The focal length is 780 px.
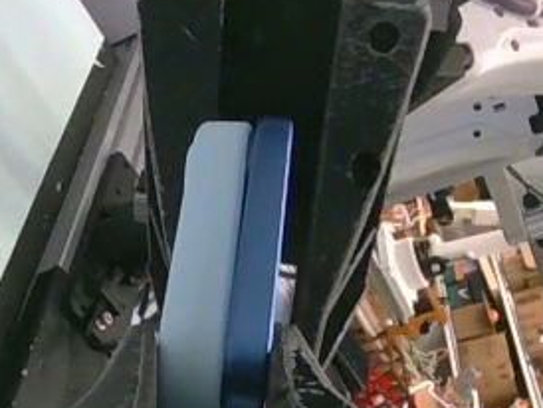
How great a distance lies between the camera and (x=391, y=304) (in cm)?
162.1

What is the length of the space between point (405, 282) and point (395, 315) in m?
0.074

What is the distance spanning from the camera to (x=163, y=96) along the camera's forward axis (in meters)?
0.199

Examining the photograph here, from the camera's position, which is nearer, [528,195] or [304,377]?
[304,377]

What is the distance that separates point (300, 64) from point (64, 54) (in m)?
0.521

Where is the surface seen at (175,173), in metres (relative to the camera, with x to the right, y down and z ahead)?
(-0.025, -0.008, 0.203)

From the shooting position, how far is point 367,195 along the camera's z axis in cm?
20.2

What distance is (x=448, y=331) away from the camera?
4.249 m

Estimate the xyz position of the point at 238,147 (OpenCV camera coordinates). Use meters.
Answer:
(-0.007, -0.011, 0.156)

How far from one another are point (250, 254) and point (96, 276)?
0.459 metres

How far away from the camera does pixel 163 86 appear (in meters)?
0.198

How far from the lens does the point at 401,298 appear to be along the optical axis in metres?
1.615

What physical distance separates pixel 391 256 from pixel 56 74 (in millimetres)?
1083

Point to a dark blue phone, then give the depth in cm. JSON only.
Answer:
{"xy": [268, 222], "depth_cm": 14.9}

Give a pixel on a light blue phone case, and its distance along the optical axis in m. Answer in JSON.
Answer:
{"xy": [203, 363], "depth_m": 0.131}

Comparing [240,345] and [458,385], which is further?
[458,385]

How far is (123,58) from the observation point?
80.3 cm

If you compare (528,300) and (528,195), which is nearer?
(528,195)

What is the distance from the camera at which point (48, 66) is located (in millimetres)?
646
